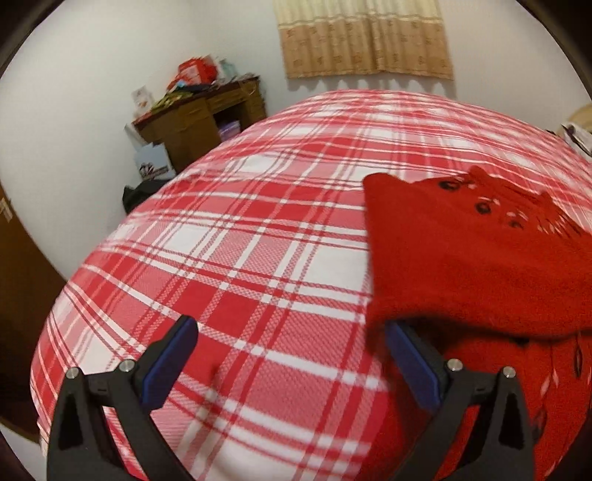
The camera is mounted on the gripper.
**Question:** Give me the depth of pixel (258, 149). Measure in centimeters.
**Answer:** About 37.7 cm from the camera.

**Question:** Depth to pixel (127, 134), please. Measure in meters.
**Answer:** About 1.269 m from the camera.

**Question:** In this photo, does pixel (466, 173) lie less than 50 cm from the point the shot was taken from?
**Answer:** Yep.

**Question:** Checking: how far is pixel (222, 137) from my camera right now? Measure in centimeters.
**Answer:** 163.8 cm, roughly.

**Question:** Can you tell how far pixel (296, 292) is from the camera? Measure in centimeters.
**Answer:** Close to 16.3 cm.

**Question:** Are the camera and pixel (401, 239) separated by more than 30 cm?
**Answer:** Nope.

